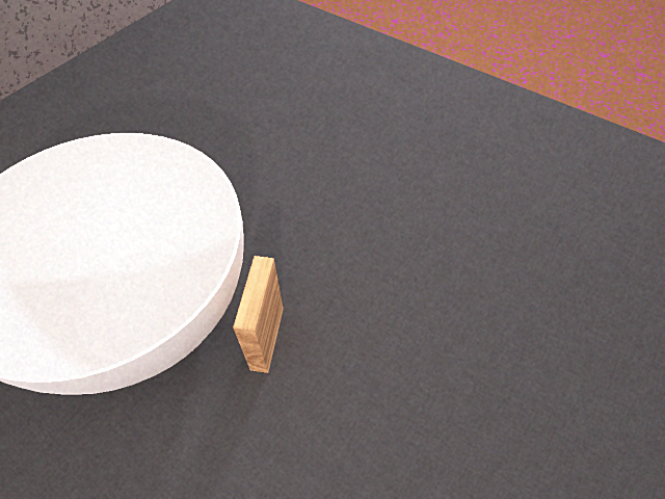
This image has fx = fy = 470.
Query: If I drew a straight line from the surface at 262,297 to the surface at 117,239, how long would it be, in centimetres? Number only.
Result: 17
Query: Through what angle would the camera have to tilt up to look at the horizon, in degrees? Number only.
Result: 56
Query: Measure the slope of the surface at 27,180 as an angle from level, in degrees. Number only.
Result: 84
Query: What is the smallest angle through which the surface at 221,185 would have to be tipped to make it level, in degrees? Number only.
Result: 84
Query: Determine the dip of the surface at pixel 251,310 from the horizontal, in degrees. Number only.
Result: 1
